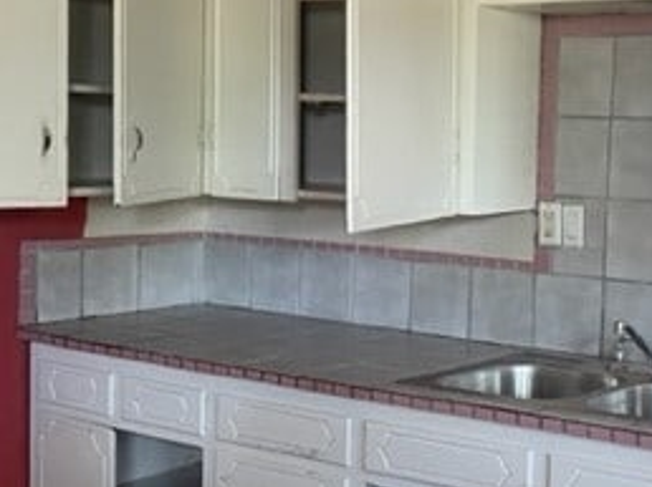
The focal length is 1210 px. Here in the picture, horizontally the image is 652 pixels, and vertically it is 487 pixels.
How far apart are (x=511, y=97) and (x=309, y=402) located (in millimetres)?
929

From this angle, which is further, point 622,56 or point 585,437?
point 622,56

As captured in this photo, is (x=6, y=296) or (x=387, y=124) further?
(x=6, y=296)

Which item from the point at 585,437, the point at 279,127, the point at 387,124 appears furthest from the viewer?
the point at 279,127

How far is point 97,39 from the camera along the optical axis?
349 cm

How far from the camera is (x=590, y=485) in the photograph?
234 centimetres

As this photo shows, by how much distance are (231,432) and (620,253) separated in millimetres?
1046

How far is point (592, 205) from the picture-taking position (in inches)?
119

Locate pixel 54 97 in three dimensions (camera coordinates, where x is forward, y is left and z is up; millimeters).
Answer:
(3093, 660, 361)

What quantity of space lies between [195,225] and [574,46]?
55.4 inches

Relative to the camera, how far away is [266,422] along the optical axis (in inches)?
113

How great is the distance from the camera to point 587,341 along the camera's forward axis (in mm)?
3030

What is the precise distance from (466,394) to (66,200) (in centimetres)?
120

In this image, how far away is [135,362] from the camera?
315cm

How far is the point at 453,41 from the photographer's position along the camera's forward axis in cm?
293

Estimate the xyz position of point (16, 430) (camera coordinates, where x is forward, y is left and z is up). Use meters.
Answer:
(3.46, 0.84, -0.51)

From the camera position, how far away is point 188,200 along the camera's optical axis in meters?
3.81

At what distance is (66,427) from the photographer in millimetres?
3354

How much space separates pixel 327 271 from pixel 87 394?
2.48ft

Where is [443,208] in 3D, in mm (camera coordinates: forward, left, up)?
(2950, -287, 86)

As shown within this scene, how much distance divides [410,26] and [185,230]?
51.8 inches

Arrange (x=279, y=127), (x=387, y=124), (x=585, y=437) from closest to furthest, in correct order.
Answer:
(x=585, y=437)
(x=387, y=124)
(x=279, y=127)
